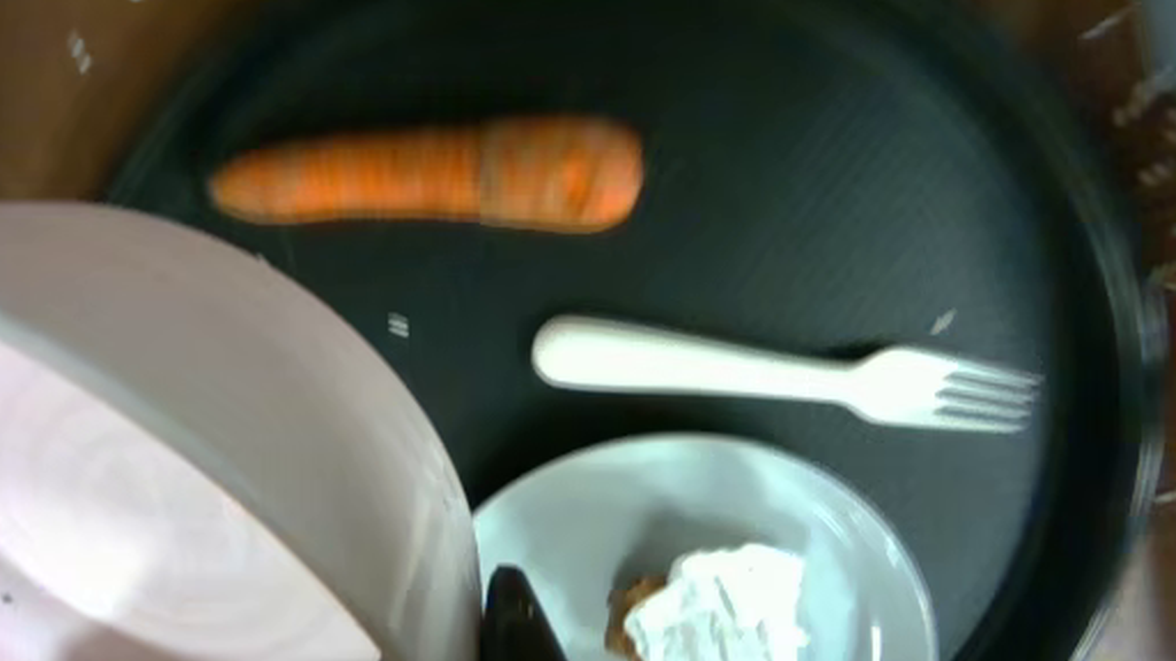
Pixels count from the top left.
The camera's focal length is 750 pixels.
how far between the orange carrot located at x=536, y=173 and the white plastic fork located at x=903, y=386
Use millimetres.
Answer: 148 millimetres
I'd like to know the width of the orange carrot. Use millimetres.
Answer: 26 millimetres
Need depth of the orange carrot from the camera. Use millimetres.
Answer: 212 millimetres
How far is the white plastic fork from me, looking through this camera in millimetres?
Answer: 252 millimetres
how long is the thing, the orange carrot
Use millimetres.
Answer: 129 millimetres
